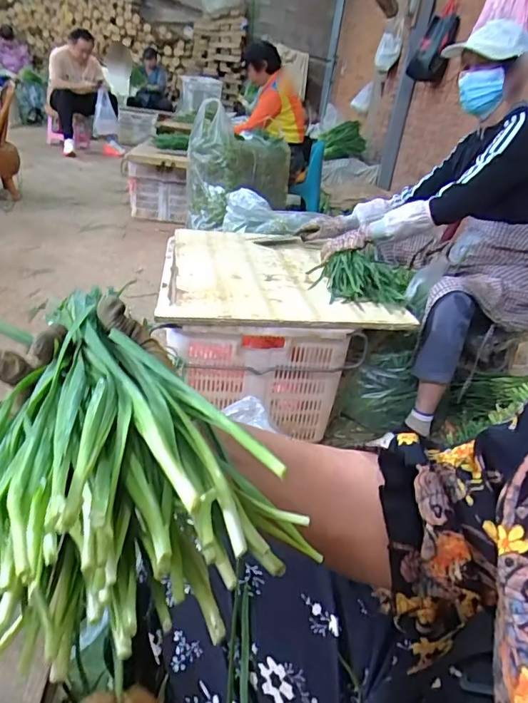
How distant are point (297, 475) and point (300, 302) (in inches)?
35.23

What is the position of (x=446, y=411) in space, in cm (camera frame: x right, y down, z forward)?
(54.4, 18.0, 149.7)

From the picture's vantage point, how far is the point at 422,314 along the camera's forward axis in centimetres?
125.5

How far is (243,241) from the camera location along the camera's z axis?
163.4 centimetres

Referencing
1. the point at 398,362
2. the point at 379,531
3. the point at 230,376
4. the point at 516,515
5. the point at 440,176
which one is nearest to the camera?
the point at 516,515

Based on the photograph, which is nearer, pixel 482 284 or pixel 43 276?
pixel 482 284

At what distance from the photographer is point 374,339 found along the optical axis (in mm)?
1277

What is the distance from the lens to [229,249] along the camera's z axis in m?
1.562

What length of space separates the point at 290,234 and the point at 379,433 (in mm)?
727

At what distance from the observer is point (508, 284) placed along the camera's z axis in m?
1.323

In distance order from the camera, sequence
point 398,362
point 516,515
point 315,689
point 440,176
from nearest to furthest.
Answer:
point 516,515
point 315,689
point 398,362
point 440,176

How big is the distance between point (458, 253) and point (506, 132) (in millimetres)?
341

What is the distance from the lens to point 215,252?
1.543 m

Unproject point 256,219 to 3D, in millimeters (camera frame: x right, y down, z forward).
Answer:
(-26, -461, 1756)

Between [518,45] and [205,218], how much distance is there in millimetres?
1750

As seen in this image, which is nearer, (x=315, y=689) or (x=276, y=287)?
(x=315, y=689)

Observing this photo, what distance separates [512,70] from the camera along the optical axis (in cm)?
119.2

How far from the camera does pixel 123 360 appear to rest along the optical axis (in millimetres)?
305

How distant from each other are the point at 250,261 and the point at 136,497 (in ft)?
4.318

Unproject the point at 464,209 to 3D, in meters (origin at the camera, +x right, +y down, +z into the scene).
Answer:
(0.534, -0.376, 1.333)

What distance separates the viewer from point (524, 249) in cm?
135.7

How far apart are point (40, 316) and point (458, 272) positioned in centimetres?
138.9

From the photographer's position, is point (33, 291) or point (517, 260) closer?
point (517, 260)
